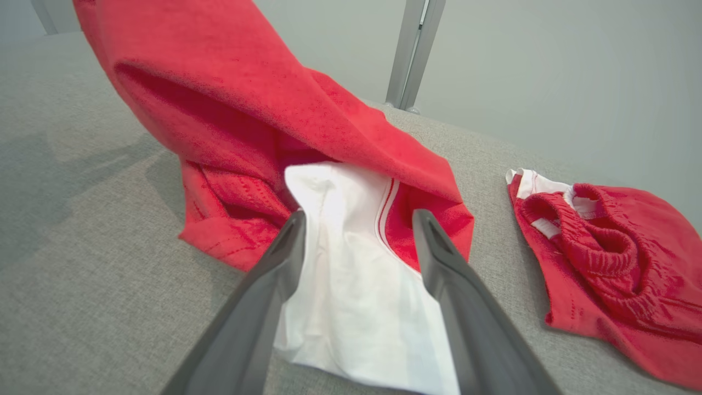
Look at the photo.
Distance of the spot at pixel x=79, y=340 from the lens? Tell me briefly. Roughly 12.2 cm from the viewpoint.
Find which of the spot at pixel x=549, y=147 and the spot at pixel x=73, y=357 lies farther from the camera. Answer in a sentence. That would be the spot at pixel x=549, y=147.
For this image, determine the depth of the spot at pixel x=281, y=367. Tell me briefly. Estimated at 12.8 cm.
